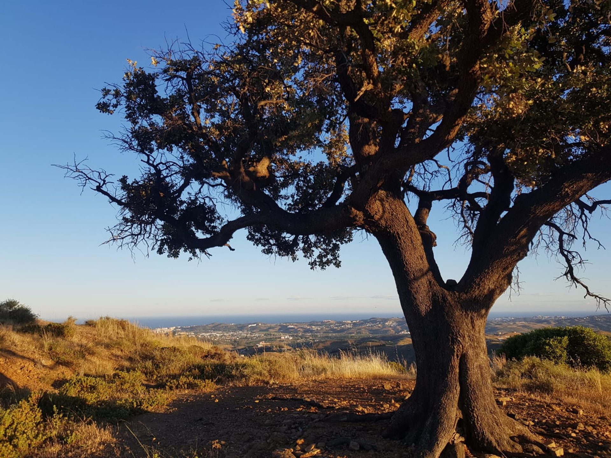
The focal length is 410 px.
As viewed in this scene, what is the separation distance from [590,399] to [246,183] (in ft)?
25.6

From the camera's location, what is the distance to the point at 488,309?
5871 millimetres

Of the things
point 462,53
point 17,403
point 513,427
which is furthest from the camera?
point 17,403

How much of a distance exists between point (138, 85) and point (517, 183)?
8.24m

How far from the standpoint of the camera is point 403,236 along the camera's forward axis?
6.25 metres

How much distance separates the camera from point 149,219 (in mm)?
9273

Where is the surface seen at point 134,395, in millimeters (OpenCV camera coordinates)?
(-3769, 3678, 8961)

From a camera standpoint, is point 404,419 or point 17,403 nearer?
point 404,419

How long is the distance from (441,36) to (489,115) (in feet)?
4.89

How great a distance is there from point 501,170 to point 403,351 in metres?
25.3

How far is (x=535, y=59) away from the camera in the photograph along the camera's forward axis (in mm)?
4469

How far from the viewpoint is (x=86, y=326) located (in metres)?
17.8

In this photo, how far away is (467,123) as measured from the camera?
6961 mm

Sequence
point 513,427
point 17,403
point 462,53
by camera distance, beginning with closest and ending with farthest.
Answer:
1. point 462,53
2. point 513,427
3. point 17,403

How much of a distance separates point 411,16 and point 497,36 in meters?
1.58

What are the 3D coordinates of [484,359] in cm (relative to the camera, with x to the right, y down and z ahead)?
(250, 182, 568)

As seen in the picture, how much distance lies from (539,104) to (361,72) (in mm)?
2675

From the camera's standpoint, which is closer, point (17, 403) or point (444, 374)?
point (444, 374)

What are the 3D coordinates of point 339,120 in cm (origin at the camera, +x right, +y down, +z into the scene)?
(61, -197, 733)

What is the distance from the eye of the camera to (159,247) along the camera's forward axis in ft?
31.1

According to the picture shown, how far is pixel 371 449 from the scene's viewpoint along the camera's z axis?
5.24m

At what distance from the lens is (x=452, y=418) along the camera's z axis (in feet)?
17.5

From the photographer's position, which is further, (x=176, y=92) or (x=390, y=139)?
(x=176, y=92)
